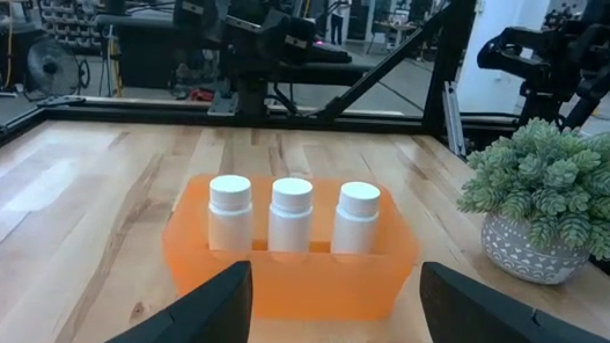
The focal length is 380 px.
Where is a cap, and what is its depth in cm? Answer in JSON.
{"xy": [229, 187], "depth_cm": 31.4}
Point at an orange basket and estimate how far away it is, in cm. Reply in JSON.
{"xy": [317, 285], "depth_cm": 27.0}
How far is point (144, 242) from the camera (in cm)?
37.6
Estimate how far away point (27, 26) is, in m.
3.223
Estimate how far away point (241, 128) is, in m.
0.689
